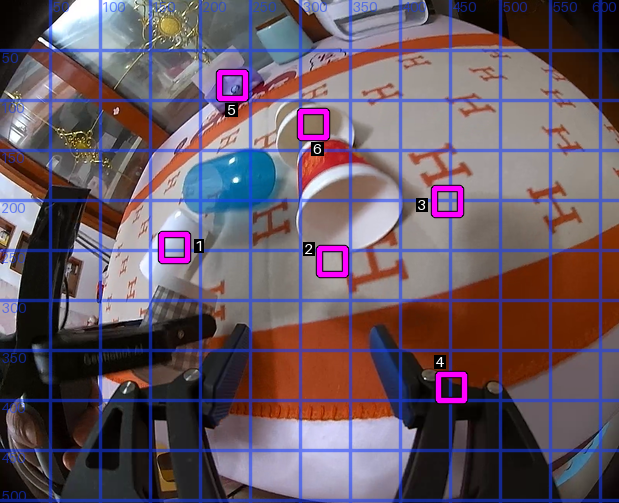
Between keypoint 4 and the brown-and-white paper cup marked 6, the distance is 21.2 centimeters.
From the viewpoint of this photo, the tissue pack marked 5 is 40.6 centimeters away.
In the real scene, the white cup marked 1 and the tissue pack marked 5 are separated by 43.1 centimeters, point to point.
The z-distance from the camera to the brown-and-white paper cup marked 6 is 18.4 centimeters.
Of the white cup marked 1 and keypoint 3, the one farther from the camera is the white cup marked 1.
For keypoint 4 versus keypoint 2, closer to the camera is keypoint 4.
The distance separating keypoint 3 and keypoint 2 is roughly 10.4 centimeters.
